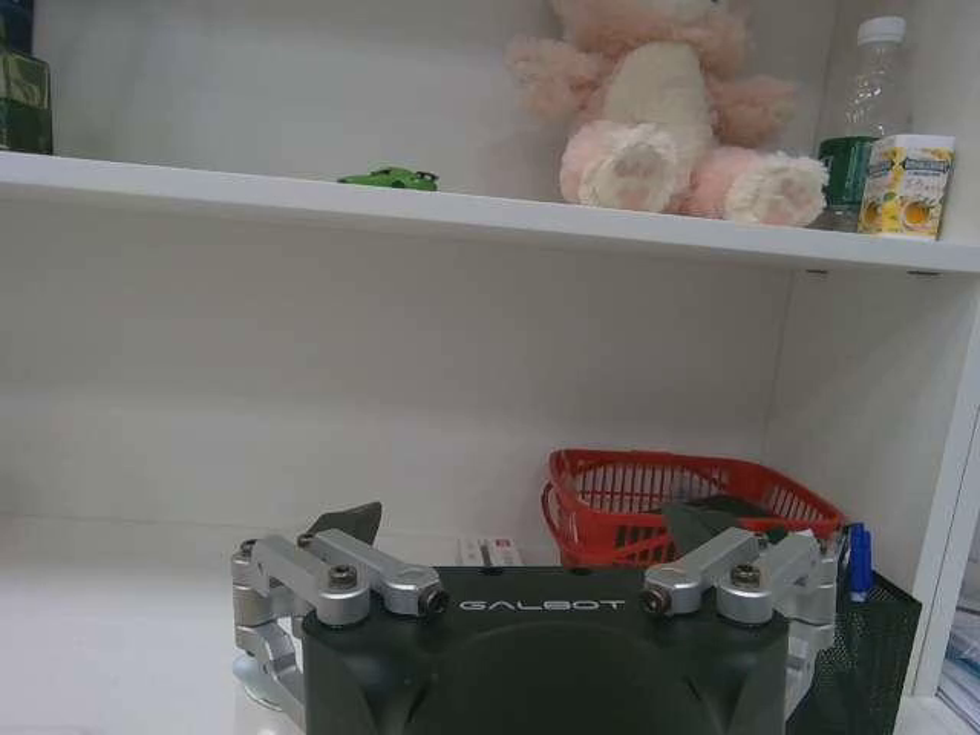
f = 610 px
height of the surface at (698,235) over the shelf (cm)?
It's 33.5 cm up.
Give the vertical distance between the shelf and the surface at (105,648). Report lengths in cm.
It's 0.0 cm up.
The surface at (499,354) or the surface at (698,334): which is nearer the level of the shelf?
It's the surface at (499,354).
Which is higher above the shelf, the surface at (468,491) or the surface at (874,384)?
It's the surface at (874,384).
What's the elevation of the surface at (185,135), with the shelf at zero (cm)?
Its height is 40.2 cm.
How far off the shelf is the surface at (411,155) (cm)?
Its height is 40.2 cm.
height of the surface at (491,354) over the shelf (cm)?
It's 20.7 cm up.
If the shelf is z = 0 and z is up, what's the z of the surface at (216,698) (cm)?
It's 0.0 cm up.
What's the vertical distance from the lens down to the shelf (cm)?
It's 31.4 cm up.
